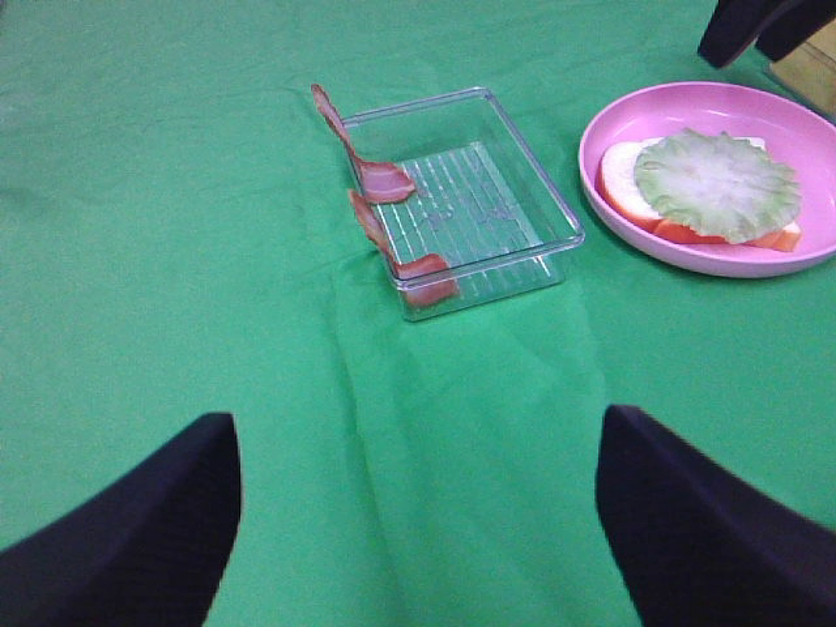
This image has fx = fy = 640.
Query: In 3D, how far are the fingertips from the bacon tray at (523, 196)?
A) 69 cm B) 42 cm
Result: B
